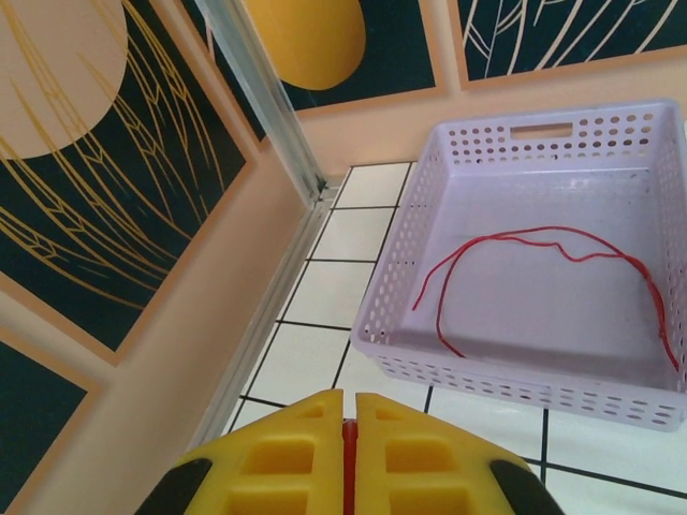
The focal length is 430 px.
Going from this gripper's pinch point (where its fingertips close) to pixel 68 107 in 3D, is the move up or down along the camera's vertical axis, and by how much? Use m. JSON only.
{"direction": "up", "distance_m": 0.173}

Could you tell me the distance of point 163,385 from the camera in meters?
0.471

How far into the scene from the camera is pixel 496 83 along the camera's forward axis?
51.9cm

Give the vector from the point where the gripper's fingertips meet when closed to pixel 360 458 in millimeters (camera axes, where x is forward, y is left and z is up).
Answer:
(-29, -1, 4)

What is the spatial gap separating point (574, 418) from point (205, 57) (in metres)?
0.558

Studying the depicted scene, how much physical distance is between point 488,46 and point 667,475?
0.449m

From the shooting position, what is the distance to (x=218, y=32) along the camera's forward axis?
1.758 feet

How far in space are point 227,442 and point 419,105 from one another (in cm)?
57.2

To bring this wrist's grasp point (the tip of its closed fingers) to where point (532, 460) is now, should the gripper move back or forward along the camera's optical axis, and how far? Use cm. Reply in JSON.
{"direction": "forward", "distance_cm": 24.0}

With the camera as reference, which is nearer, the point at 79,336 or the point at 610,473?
the point at 610,473

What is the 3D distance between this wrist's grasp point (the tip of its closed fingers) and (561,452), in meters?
0.315

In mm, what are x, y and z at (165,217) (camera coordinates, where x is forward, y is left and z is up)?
(479, 199, 48)

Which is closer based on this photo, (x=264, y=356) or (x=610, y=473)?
(x=610, y=473)

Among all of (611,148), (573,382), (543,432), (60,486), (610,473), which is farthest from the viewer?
(611,148)

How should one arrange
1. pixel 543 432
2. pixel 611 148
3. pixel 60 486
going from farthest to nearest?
1. pixel 611 148
2. pixel 60 486
3. pixel 543 432

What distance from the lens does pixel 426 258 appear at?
0.506 m

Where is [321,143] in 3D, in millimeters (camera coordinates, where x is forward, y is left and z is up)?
(678, 32, 186)

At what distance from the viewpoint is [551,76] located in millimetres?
493

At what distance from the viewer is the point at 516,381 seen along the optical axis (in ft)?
1.053

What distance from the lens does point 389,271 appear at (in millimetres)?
429

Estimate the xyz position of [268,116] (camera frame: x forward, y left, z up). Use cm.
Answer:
(62.3, 10.7, 21.1)

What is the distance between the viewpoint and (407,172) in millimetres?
634

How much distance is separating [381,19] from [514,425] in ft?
1.514

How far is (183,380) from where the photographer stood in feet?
1.621

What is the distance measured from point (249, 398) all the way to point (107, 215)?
0.789 ft

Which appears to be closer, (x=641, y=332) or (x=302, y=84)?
(x=641, y=332)

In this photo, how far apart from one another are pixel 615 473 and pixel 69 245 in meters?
0.488
